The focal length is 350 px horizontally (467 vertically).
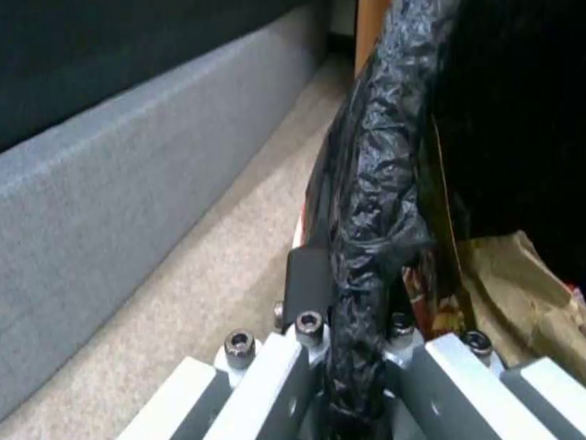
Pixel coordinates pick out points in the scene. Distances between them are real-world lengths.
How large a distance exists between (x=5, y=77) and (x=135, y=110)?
4.87 inches

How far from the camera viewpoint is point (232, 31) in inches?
22.04

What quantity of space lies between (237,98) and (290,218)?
0.593 ft

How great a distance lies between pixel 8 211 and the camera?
0.324 metres

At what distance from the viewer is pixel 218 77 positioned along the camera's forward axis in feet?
1.765

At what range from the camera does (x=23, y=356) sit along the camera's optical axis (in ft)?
1.177

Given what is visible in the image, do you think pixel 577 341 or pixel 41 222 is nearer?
pixel 577 341

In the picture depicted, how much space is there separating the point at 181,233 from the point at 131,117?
0.509 feet

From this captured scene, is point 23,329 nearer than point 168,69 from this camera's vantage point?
Yes

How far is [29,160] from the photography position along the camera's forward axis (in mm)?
337

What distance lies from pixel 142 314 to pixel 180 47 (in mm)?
271

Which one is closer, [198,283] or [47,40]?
[47,40]

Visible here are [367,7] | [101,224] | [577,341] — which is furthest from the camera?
[367,7]

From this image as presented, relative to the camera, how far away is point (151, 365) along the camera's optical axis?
396mm

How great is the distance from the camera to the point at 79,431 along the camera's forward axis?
348 mm

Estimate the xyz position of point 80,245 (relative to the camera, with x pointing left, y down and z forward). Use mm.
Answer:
(235, 21, 387)

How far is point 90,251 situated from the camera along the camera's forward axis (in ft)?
1.311

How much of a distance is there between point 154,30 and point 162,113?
7.5 cm

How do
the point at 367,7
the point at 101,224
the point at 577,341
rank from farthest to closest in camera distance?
the point at 367,7 > the point at 101,224 > the point at 577,341

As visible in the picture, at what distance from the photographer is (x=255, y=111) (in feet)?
2.156

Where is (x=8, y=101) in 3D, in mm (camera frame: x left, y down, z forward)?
(259, -81, 325)

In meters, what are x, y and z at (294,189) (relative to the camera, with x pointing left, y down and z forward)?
(-0.003, -0.040, 0.617)

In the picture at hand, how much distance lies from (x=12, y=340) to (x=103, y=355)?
8.7cm
